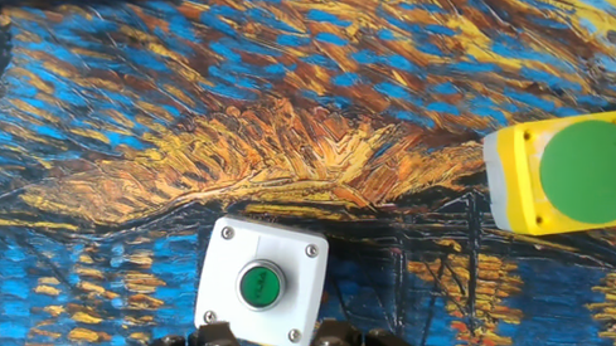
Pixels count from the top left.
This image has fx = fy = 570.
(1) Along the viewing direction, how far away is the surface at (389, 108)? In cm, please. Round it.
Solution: 42 cm.
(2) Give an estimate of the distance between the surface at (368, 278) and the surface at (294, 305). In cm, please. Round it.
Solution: 9 cm.
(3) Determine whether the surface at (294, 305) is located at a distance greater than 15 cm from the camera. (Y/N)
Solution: Y.
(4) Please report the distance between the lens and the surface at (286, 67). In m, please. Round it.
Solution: 0.42 m.
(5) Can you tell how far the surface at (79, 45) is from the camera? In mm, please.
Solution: 423 mm.
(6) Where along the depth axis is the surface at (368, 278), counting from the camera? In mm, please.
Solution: 416 mm.
